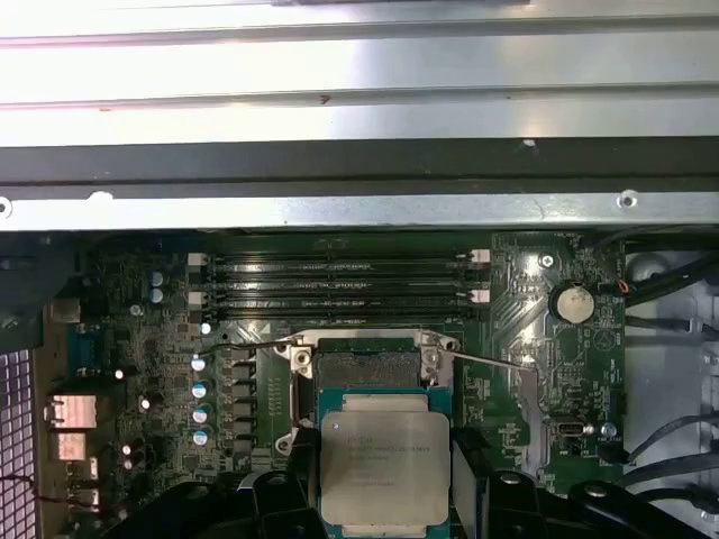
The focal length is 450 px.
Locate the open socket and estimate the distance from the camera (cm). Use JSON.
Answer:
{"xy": [365, 364], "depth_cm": 24.6}

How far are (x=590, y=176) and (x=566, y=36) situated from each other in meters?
0.221

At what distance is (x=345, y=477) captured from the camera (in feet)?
0.485

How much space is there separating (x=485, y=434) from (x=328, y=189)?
20.2 cm

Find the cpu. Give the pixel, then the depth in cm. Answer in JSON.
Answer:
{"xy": [384, 465], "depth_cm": 14.8}

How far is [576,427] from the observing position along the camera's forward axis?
9.26 inches

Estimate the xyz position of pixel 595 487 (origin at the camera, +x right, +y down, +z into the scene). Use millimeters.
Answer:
(57, 51, 106)

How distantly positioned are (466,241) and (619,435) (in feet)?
0.454

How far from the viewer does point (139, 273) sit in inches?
9.90

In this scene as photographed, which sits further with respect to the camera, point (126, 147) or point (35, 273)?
point (35, 273)

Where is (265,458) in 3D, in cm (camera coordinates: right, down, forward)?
(-5.2, 10.4, 25.2)

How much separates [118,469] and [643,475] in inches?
10.87

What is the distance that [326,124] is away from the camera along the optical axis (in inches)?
10.76

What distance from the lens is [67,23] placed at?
0.266 metres

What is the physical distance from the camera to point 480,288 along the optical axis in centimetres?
23.5

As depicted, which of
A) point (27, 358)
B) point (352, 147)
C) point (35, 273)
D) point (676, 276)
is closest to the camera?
point (352, 147)

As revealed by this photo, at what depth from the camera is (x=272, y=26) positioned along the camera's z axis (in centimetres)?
26.7

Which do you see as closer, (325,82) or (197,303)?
(197,303)

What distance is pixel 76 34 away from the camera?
266 millimetres
